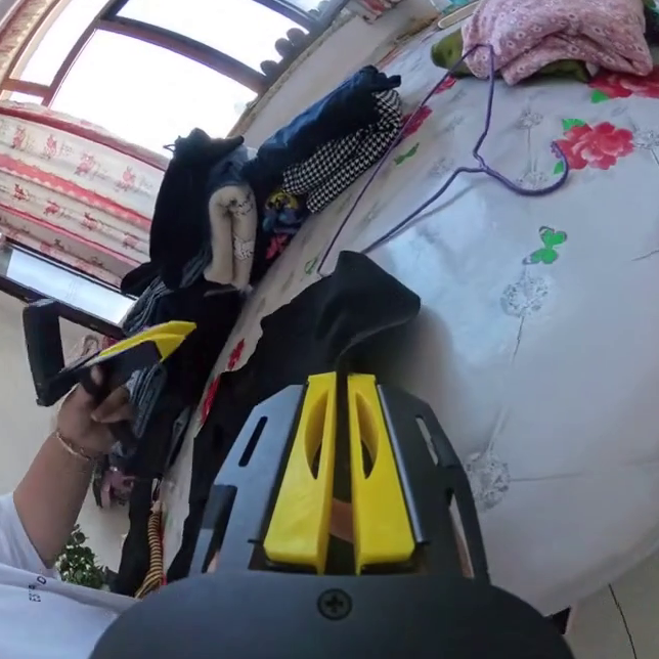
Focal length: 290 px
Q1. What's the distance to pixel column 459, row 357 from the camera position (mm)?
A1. 188 mm

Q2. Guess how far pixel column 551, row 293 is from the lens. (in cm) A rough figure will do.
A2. 15 cm

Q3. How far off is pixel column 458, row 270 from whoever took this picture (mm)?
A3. 228 mm

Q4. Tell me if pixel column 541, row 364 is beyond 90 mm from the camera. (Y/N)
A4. Y

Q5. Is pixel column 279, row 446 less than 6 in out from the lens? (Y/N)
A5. Y

